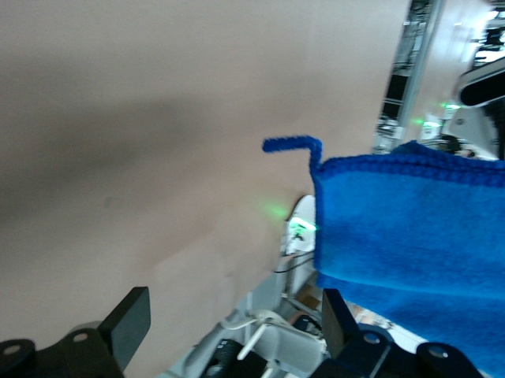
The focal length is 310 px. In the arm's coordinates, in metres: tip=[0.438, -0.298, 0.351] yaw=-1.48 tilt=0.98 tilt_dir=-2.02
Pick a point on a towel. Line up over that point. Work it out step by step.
Towel: pixel (410, 229)
Spot straight below the gripper: (4, 154)
Error right in the picture ≈ 0.072 m
Error up in the picture ≈ 0.038 m (measured parallel to the ground, though from here the point appears below the landing spot)
Picture right, in the arm's axes = (cos(yaw), sin(yaw)) = (cos(-1.48), sin(-1.48)) = (0.091, -0.996)
Picture up, in the arm's axes = (-sin(yaw), cos(yaw)) = (0.996, 0.091)
Move = error right × picture right + error up × picture up = 0.072 × (0.091, -0.996) + 0.038 × (0.996, 0.091) = (0.044, -0.068) m
New position = tip + move = (0.438, -0.298) + (0.044, -0.068) = (0.482, -0.366) m
Length of the move = √(0.044² + (-0.068)²) = 0.081 m
Lined up before moving (within 0.02 m)? 0.081 ≥ 0.02, so no
